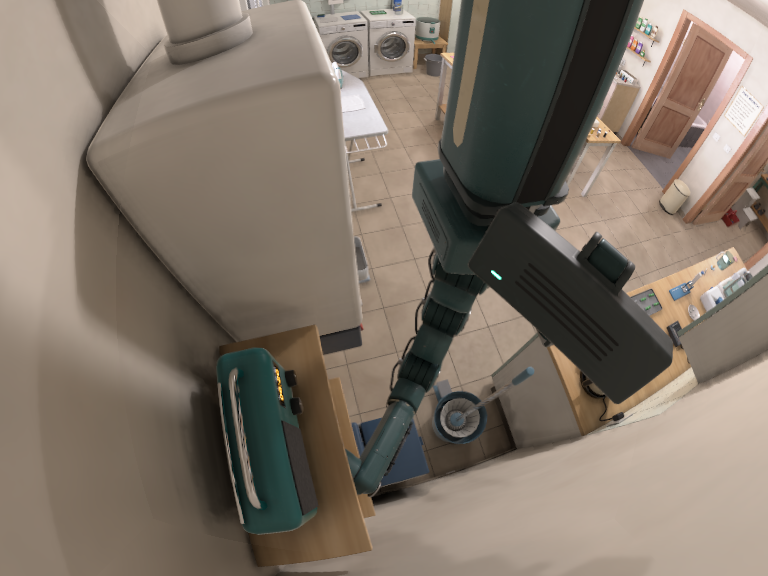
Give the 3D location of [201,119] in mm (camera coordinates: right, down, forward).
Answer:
(-179, -166, 274)

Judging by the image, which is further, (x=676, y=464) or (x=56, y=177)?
(x=676, y=464)

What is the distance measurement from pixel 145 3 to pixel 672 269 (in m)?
3.988

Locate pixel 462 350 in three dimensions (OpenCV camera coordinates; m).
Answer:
(0.518, 0.413, 2.190)

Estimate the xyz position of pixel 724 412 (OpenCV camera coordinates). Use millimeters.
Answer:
(640, 234, 380)

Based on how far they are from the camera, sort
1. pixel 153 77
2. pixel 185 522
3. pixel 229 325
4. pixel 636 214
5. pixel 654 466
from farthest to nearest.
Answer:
pixel 636 214, pixel 229 325, pixel 654 466, pixel 153 77, pixel 185 522

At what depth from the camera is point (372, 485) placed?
577 mm

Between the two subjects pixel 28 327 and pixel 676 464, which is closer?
pixel 28 327

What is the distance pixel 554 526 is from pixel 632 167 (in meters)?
4.489

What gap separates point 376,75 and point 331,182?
15.005 feet

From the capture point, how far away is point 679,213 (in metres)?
2.943

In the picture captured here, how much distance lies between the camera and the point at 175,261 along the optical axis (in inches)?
16.97

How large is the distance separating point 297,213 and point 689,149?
6.650m

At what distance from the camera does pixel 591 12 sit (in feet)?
0.558

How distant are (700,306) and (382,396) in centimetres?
205.1

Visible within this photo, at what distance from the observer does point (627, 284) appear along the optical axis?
2.456m

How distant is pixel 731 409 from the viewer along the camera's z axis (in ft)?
1.201

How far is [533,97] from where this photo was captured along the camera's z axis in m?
0.249

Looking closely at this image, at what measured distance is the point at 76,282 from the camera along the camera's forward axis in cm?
23.7

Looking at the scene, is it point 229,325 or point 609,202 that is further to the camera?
point 609,202

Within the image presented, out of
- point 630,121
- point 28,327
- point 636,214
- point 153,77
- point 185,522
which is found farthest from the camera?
point 630,121

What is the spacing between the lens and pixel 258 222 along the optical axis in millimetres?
422

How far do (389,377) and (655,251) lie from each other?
9.486 ft
